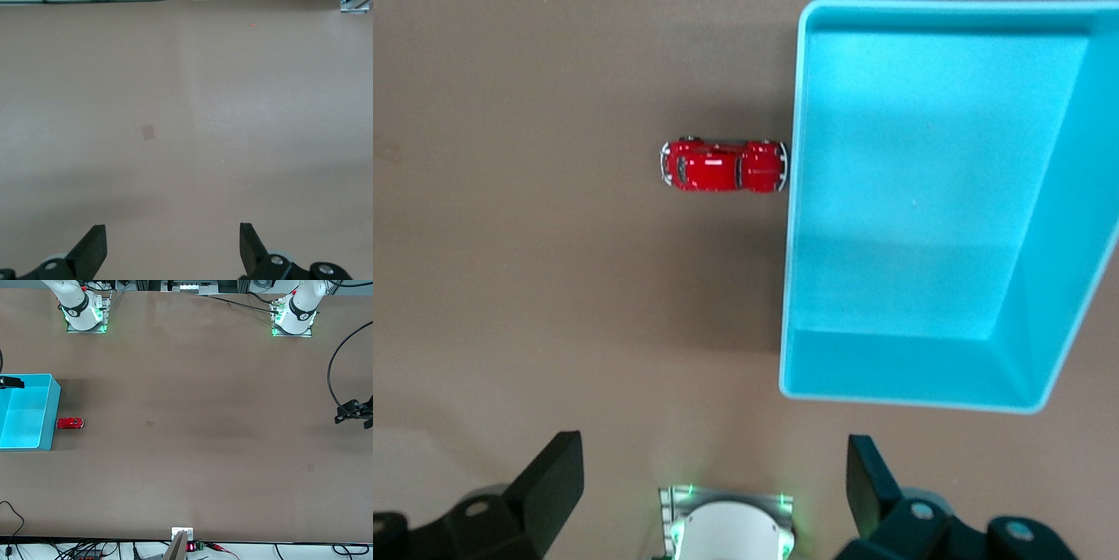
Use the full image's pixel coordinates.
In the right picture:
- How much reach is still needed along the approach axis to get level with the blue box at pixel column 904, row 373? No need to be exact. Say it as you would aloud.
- Twenty-seven centimetres
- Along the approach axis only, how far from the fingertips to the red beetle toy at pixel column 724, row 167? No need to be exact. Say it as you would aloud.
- Twenty-four centimetres
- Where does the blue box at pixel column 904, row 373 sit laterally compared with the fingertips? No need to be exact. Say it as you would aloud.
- Seventeen centimetres to the right
